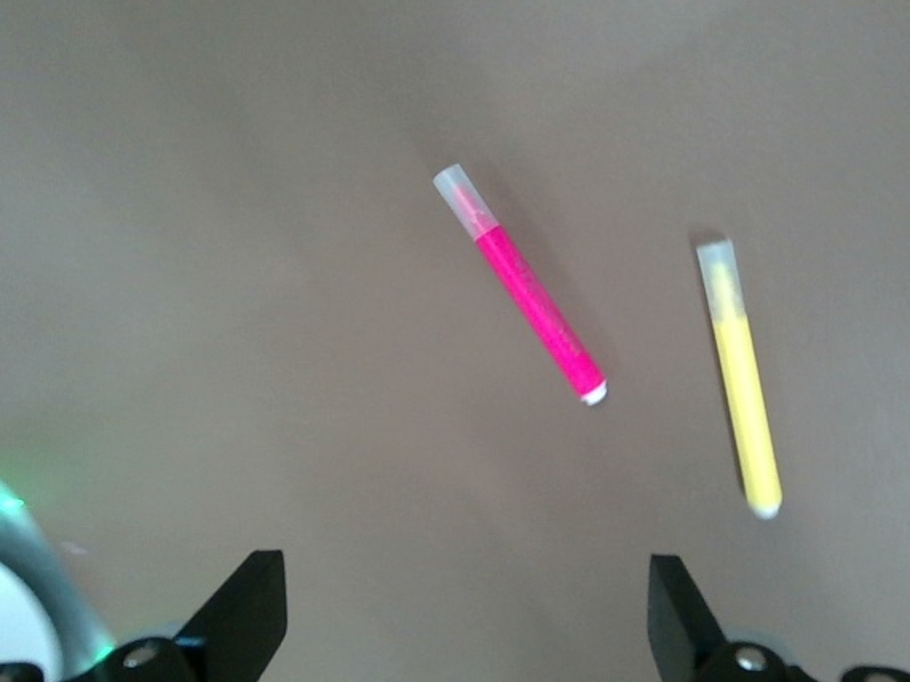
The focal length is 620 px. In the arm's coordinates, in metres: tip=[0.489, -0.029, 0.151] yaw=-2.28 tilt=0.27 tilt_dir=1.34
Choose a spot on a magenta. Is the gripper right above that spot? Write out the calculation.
Magenta: at (522, 286)
Spot straight below the gripper: (563, 391)
Gap right in the image: about -0.020 m
Gap up in the image: about 0.053 m
Image right, in the arm's axes = (cos(yaw), sin(yaw)) = (cos(-2.28), sin(-2.28)) = (-0.651, -0.759)
Image up, in the arm's axes = (-sin(yaw), cos(yaw)) = (0.759, -0.651)
Move = gap right * image right + gap up * image up = -0.020 * (-0.651, -0.759) + 0.053 * (0.759, -0.651) = (0.053, -0.019) m
Target = tip + move = (0.489, -0.029) + (0.053, -0.019) = (0.542, -0.048) m
Distance to move = sqrt(0.053^2 + (-0.019)^2) = 0.056 m
Lined up (within 0.02 m)? 0.056 >= 0.02, so no
